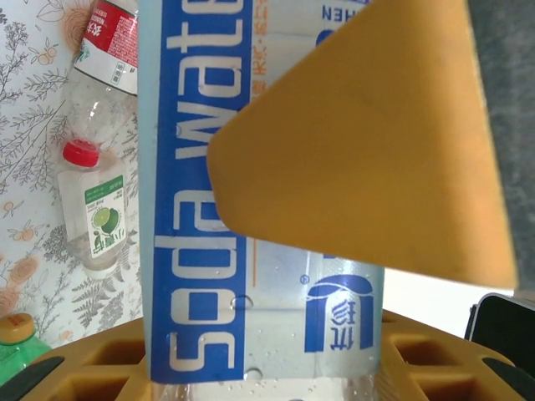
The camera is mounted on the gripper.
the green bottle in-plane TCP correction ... 26.5 cm to the left / 22.4 cm down
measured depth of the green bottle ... 34.9 cm
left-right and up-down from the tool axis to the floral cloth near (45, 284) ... 26.4 cm to the left / 18.8 cm down
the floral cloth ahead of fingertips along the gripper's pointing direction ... 23.2 cm
